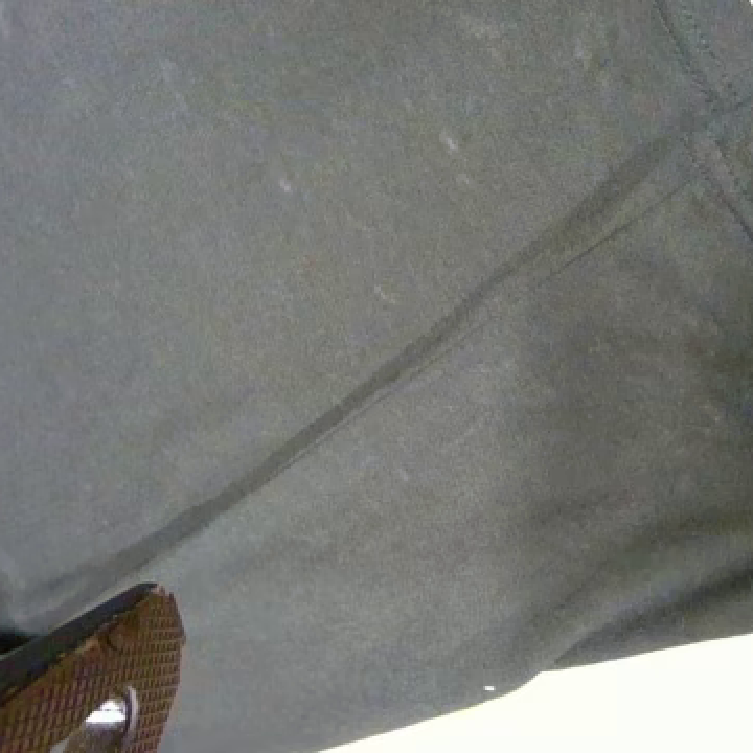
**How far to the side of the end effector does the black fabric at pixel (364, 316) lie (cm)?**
3.8 to the left

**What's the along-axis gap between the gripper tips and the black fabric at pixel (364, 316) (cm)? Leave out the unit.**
13.8

